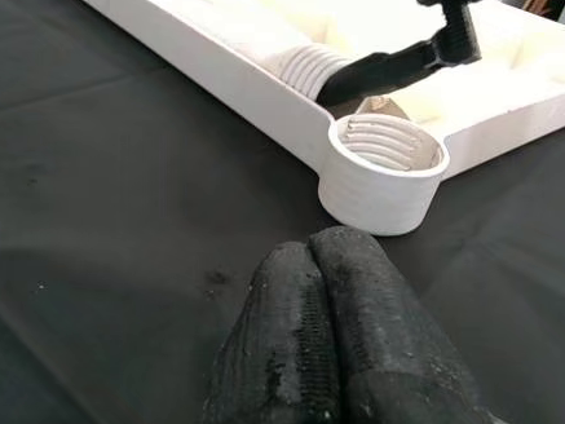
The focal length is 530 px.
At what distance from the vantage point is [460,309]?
223 mm

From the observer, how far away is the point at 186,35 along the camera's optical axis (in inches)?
12.24

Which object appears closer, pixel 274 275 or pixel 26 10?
pixel 274 275

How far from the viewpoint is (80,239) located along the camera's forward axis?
22.0 centimetres

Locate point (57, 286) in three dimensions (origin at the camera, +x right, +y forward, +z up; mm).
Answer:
(-84, 198, -28)

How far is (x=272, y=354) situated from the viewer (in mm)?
63

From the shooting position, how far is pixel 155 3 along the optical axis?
32.6 centimetres

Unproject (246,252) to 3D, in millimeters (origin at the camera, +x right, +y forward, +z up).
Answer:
(-15, 223, -17)

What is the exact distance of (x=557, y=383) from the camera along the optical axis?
20.4 centimetres

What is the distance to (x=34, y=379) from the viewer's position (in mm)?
167

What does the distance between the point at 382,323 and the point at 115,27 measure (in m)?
0.38

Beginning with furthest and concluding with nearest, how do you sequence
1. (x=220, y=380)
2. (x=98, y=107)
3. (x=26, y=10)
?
(x=26, y=10)
(x=98, y=107)
(x=220, y=380)

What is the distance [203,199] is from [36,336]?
9.5cm

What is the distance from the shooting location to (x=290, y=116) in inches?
10.53

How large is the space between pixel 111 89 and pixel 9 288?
159mm

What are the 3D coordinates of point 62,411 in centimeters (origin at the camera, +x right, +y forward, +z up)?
(-6.7, 16.1, -6.0)

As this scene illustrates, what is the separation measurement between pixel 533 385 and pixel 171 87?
25.1 cm

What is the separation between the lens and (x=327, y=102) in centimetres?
27.4

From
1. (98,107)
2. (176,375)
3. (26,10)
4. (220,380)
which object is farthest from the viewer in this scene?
(26,10)

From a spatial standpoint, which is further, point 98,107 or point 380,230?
point 98,107

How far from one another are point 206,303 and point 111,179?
0.09 meters

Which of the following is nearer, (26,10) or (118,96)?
(118,96)

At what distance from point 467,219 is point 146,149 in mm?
170
